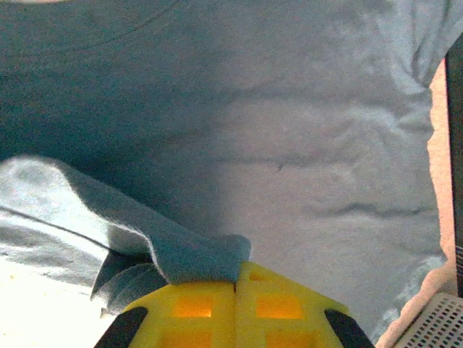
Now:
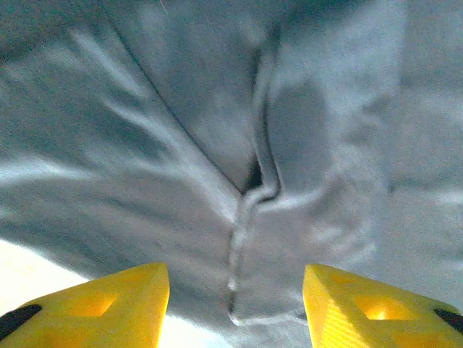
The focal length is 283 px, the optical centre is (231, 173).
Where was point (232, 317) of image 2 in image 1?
out of view
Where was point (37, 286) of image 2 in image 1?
out of view
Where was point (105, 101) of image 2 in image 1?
out of view
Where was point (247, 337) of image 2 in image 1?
out of view
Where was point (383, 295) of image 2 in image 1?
on the gripper
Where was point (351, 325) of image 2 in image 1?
on the gripper
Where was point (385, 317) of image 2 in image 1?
on the gripper
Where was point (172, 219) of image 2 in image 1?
out of view
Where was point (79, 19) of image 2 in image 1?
out of view
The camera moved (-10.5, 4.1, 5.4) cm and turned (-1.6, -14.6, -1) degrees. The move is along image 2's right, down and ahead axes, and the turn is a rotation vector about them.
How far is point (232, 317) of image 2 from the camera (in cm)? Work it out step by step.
Same point in image 1: out of view, so can't triangulate
Depth by eye ≈ 17.4 cm
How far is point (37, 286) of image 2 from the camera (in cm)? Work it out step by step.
Same point in image 1: out of view, so can't triangulate
Depth by eye ≈ 13.2 cm
